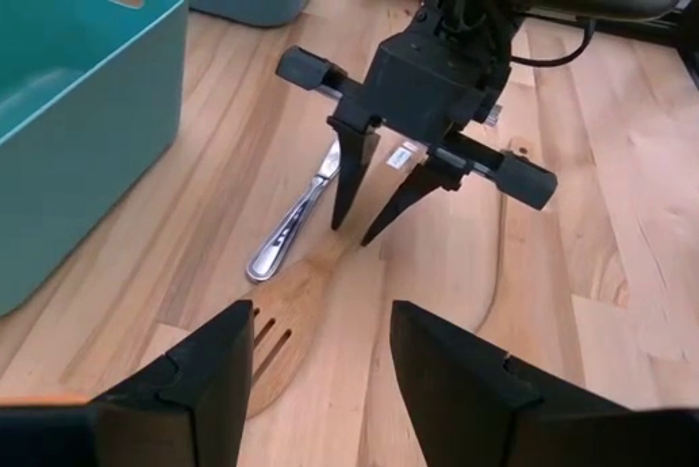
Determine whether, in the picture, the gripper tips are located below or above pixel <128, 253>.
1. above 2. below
2
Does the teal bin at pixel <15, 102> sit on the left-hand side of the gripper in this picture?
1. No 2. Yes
2
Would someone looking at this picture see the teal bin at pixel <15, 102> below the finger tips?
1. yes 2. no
2
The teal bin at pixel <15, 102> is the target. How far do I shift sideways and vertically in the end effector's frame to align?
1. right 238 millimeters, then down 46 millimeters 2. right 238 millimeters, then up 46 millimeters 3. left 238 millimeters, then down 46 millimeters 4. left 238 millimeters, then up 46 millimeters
4
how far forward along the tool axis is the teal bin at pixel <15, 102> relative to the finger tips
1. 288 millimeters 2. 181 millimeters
1
